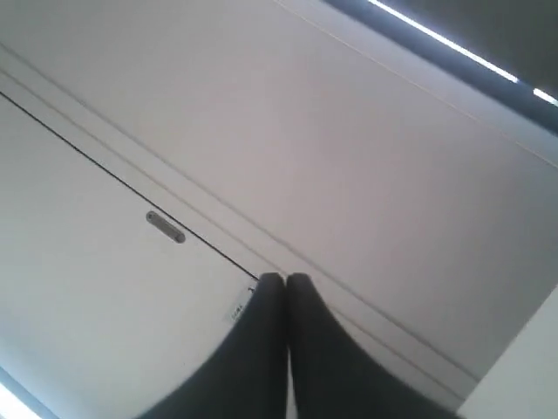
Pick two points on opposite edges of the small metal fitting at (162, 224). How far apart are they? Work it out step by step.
Real size ~ 12.4 cm
Endpoints: (146, 213), (184, 241)
Size in pixels = sqrt((184 - 146)**2 + (241 - 213)**2) = 47 px
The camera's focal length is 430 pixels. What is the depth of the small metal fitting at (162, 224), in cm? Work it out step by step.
Distance = focal length * real size / size in pixels = 430 * 12.4 / 47 = 113.4 cm
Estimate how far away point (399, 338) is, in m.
1.114
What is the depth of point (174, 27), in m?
1.221
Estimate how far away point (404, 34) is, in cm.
118.3
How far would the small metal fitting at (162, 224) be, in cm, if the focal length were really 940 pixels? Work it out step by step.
Distance = focal length * real size / size in pixels = 940 * 12.4 / 47 = 248.0 cm
